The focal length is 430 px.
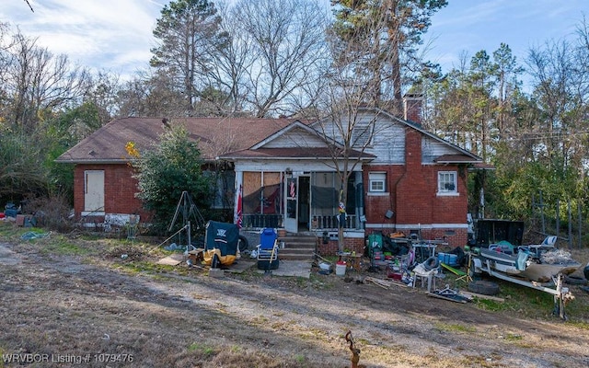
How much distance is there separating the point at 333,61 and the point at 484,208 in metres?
11.6

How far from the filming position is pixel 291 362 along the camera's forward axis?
18.1 feet

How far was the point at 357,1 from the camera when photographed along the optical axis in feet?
67.5

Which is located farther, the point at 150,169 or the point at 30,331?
the point at 150,169

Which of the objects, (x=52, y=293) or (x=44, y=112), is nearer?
(x=52, y=293)

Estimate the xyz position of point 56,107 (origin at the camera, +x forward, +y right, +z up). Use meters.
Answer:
(32.56, -18.19, 5.88)

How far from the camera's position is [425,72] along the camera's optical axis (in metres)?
22.8

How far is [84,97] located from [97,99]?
1114 millimetres

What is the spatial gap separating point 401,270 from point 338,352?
7861mm

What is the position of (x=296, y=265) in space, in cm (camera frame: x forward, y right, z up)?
(1337, 7, -256)

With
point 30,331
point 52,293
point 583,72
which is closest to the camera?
point 30,331

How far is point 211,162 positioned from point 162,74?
55.1ft

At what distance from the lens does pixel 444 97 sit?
3180cm

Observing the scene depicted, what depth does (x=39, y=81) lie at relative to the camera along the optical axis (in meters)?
31.2

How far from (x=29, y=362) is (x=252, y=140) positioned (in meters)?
15.7

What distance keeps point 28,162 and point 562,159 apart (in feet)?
88.1

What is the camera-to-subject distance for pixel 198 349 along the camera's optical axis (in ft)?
18.5

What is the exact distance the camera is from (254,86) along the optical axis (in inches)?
1137

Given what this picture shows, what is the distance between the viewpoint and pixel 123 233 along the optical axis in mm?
16531

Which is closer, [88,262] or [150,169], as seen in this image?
[88,262]

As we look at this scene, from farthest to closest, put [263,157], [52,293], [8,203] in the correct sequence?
[8,203], [263,157], [52,293]

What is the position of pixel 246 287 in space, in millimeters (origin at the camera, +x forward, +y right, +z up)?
(10781, -1223, -2621)

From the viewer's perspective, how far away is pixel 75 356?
5141mm
